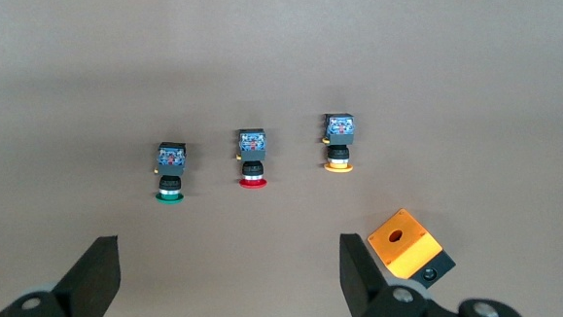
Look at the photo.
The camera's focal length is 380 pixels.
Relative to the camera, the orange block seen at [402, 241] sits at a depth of 50.3 centimetres.
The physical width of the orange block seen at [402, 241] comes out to 7.0 centimetres.
